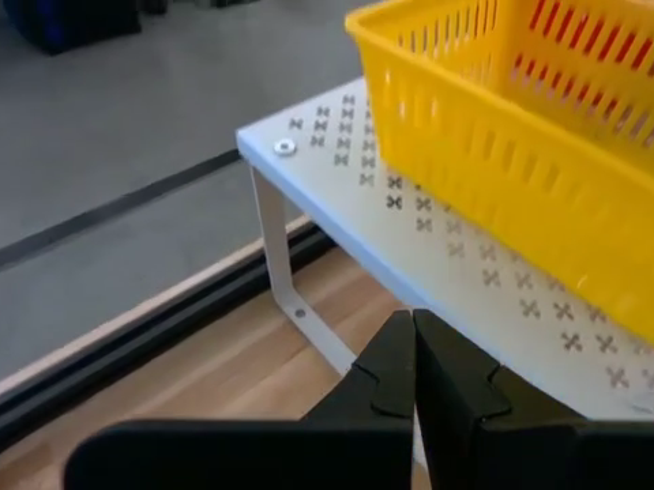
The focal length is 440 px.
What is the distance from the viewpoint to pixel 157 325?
0.286 meters

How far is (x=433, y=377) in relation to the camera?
7.8cm

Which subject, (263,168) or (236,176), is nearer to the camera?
(263,168)

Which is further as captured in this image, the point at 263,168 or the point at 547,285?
the point at 263,168

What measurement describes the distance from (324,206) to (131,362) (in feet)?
0.570

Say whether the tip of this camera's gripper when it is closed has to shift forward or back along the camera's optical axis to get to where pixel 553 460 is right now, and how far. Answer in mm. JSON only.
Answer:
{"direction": "back", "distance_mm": 69}

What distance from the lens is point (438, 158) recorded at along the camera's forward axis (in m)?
0.164

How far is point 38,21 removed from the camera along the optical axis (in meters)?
2.200

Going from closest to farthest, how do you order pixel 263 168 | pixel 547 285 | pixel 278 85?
pixel 547 285
pixel 263 168
pixel 278 85

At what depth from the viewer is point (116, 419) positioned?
26.0 centimetres

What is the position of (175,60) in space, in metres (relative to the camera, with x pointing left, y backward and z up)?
(0.726, -2.215, 0.891)

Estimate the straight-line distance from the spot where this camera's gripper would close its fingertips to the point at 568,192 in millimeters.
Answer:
65

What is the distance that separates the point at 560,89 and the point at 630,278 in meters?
0.122

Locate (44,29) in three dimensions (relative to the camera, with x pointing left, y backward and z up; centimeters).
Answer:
(132.3, -222.2, 101.8)

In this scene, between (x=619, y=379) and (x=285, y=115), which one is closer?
(x=619, y=379)

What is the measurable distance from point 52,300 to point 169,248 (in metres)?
0.344

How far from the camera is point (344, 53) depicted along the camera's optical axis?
87.69 inches

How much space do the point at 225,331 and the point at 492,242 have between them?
7.51 inches

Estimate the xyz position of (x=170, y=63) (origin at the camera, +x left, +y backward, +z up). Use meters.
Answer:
(0.739, -2.196, 0.870)

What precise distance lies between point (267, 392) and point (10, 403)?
139 mm

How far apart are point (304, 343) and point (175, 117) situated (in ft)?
6.019

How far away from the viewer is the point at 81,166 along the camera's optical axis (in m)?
1.720

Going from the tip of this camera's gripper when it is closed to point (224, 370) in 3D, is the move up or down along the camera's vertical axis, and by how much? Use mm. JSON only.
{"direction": "down", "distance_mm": 57}

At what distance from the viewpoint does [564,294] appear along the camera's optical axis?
5.76 inches

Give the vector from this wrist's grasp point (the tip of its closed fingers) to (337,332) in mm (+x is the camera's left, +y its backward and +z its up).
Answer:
(14, -181, -37)

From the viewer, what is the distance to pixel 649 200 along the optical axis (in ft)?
0.347

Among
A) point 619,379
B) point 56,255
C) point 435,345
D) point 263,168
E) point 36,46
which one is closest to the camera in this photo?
point 435,345
